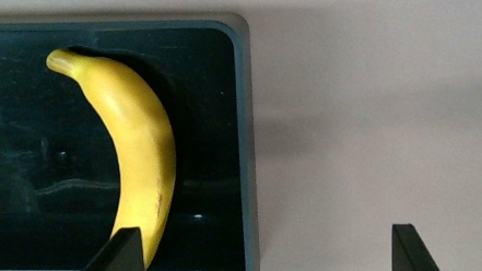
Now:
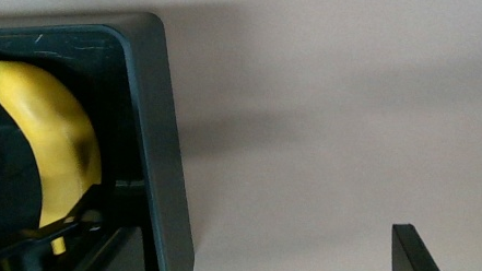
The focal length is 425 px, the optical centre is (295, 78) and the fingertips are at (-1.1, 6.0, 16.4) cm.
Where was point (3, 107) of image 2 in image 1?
[89, 102]
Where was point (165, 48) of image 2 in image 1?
[250, 49]
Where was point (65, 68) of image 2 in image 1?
[147, 66]
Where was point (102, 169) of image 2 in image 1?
[176, 169]
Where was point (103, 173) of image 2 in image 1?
[176, 172]
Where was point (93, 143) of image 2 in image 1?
[171, 143]
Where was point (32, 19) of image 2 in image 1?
[123, 15]
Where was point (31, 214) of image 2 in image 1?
[104, 211]
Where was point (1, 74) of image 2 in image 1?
[90, 70]
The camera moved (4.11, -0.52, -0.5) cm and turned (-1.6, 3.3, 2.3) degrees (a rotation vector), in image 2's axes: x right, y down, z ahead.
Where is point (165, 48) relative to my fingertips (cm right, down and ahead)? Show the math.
In image 1: (250, 49)
Lens distortion: small
Without the rotation = (250, 49) rotated by (1.6, -3.3, -2.3) degrees = (224, 39)
Disparity in x = 224 − 165 = 59 px
Pixels from centre = 224 − 295 = -71 px
Depth = (focal length × move right − pixels from centre × move ahead) / disparity = (425 × 4.11 − (-71) × (-0.5)) / 59 = (1746.75 − 35.5) / 59 = 1711.25 / 59 = 29.0 cm
Right of the camera = (x − centre x) × depth / focal length = (165 − 295) × 29.0 / 425 = -8.9 cm
Down from the camera = (y − centre y) × depth / focal length = (48 − 78) × 29.0 / 425 = -2.0 cm
From the fingertips = (right, down, depth) − fingertips = (-8.9, -2.0, 29.0) − (-1.1, 6.0, 16.4) = (-7.8, -8.0, 12.6) cm
Between the fingers? no
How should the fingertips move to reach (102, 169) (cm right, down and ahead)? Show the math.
In image 1: (176, 169)
Lens distortion: small
Without the rotation = (176, 169) rotated by (1.6, -3.3, -2.3) degrees = (154, 163)
Disparity in x = 154 − 102 = 52 px
Pixels from centre = 154 − 295 = -141 px
Depth = (focal length × move right − pixels from centre × move ahead) / disparity = (425 × 4.11 − (-141) × (-0.5)) / 52 = (1746.75 − 70.5) / 52 = 1676.25 / 52 = 32.2 cm
Right of the camera ≈ -14.9 cm
Down from the camera ≈ 7.0 cm
From the fingertips = (right, down, depth) − fingertips = (-14.9, 7.0, 32.2) − (-1.1, 6.0, 16.4) = (-13.8, 1.0, 15.8) cm
Between the fingers? no
